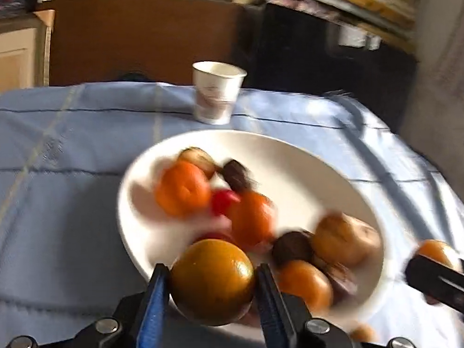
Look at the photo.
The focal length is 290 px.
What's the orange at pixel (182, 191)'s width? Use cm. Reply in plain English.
The estimated width of the orange at pixel (182, 191) is 4.8 centimetres.

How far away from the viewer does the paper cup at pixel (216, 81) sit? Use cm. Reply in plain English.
The distance between the lens and the paper cup at pixel (216, 81) is 37.9 centimetres.

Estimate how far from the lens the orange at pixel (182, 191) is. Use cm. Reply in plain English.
The orange at pixel (182, 191) appears at a camera distance of 23.7 centimetres.

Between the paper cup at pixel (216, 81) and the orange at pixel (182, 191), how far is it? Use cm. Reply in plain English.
Straight-line distance, the orange at pixel (182, 191) to the paper cup at pixel (216, 81): 21.6 centimetres.

